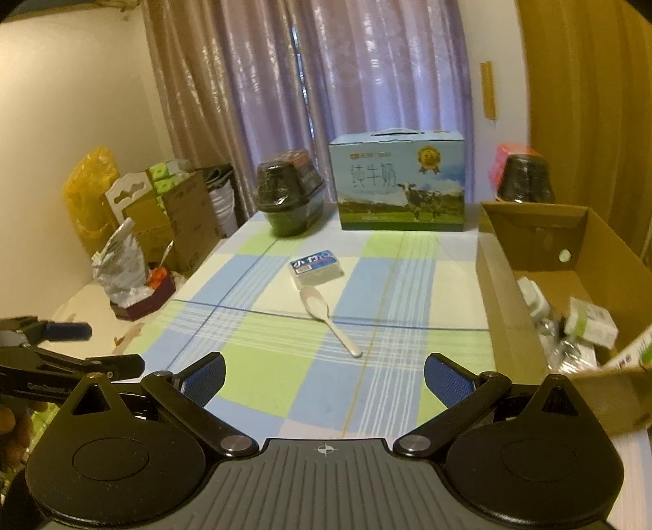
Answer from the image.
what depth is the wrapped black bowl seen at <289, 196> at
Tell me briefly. Close to 64.1cm.
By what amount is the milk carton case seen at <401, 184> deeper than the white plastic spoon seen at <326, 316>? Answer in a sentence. My estimate is 12.1cm.
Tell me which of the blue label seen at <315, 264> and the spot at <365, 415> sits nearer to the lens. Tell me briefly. Going with the spot at <365, 415>.
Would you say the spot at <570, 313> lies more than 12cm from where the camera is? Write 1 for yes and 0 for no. 1
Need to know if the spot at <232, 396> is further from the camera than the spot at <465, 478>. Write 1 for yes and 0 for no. 1
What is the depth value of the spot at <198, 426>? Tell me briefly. Somewhere near 6.1cm.
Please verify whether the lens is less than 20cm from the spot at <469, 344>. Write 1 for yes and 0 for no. 0
